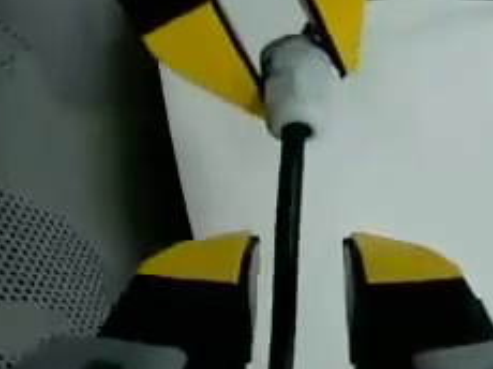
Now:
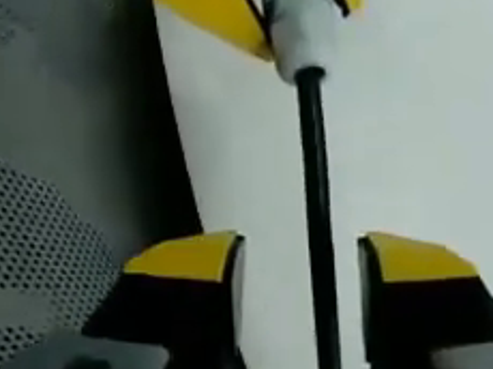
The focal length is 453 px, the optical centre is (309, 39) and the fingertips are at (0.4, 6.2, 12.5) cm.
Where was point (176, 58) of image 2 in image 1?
[174, 98]
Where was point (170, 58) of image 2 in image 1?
[169, 96]
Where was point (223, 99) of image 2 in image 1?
[219, 137]
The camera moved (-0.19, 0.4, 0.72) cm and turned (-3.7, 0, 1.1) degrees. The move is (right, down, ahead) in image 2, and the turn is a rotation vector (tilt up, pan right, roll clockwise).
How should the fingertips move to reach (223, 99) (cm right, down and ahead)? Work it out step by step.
In image 1: (219, 137)
Lens distortion: small
With the camera's turn undone = (219, 137) rotated by (3.7, 0, -1.1) degrees = (222, 108)
Disparity in y = 108 - 99 = 9 px, too small to triangulate
Estimated depth ~ 22.8 cm
Right of the camera = (x - centre x) * depth / focal length = (223 - 309) * 22.8 / 453 = -4.3 cm
Down from the camera = (y - centre y) * depth / focal length = (99 - 39) * 22.8 / 453 = 3.0 cm
From the fingertips = (right, down, depth) - fingertips = (-4.3, 3.0, 22.8) - (0.4, 6.2, 12.5) = (-4.7, -3.2, 10.3) cm
Is that point where the fingertips would close? no
